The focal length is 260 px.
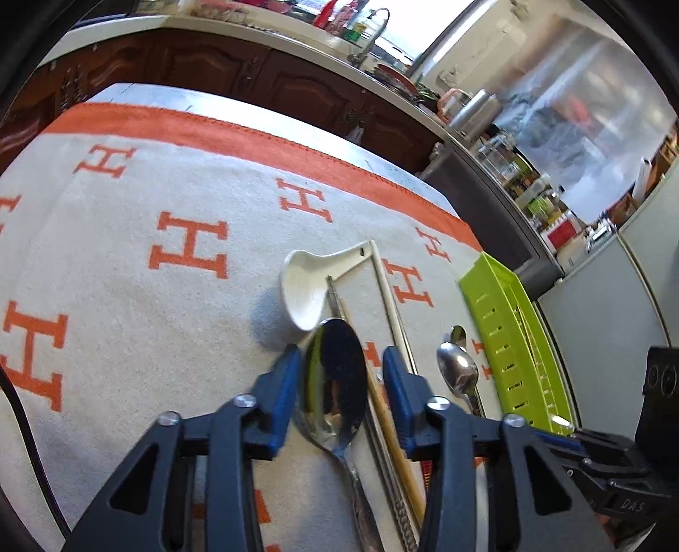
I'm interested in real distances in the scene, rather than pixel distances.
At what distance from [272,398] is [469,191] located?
92.9 cm

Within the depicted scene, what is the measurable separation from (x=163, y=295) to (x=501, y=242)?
829mm

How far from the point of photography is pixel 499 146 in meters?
0.786

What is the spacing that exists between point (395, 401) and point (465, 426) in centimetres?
3.1

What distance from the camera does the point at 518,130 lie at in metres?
0.838

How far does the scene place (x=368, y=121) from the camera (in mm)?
785

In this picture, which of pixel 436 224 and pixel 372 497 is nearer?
pixel 372 497

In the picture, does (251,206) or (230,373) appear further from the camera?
(251,206)

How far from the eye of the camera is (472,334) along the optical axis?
257 millimetres

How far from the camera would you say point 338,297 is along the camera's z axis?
182mm

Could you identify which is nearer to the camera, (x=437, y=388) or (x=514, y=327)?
(x=437, y=388)

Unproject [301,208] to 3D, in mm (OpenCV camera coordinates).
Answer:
(-33, -72, 225)

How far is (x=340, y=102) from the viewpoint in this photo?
0.707 meters

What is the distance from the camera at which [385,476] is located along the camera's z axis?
0.401 feet

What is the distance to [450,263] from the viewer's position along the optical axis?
1.083 ft

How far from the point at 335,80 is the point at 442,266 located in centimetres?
71.7

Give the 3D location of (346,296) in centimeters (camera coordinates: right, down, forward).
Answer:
(0.6, 0.6, 19.3)

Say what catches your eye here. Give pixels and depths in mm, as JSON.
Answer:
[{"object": "steel spoon", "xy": [335, 374], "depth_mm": 118}, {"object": "blanket", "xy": [127, 323], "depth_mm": 101}, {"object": "cloth-covered worktop", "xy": [127, 263], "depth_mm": 115}]
